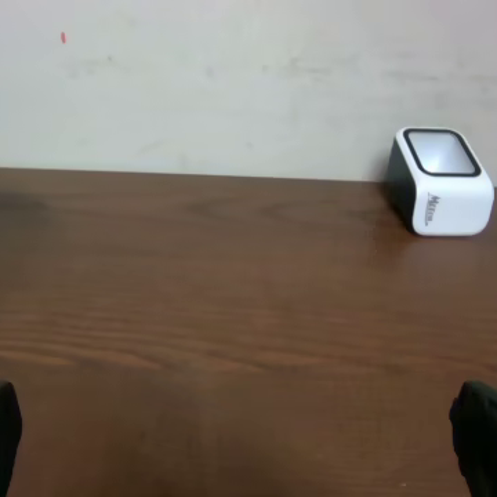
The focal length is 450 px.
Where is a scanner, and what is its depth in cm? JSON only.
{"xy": [441, 180], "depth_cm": 47.5}
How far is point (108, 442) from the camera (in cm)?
27.3
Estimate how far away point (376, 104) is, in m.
0.571
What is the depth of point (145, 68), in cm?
55.4
